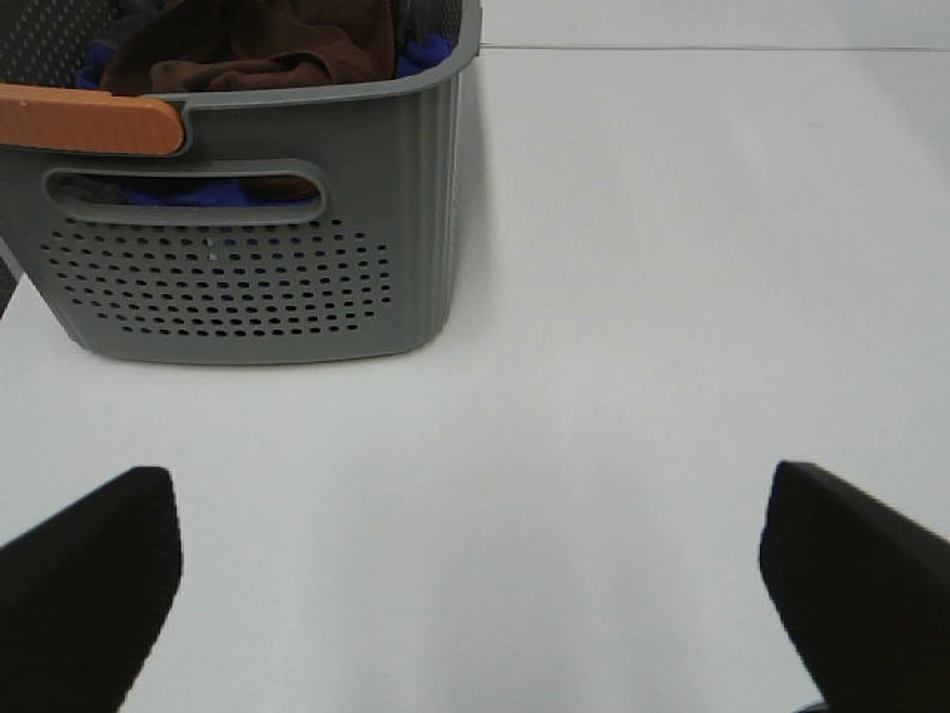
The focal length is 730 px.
If the hand keeps moving straight where it points, how far until the fingertips are level with the grey perforated basket at <254, 282>?
1. 10.3 inches 2. 1.4 inches 3. 5.3 inches 4. 2.7 inches
1.
Is the towel at <260, 45> beyond where the jaws end up after a 6 inches advance along their pointing direction?
1. No 2. Yes
2.
what's the in-plane offset to the towel at <260, 45> from the tool tip's line
1. 5.0 inches right and 2.8 inches up 2. 5.0 inches left and 2.8 inches up 3. 5.0 inches right and 2.8 inches down 4. 5.0 inches left and 2.8 inches down
2.
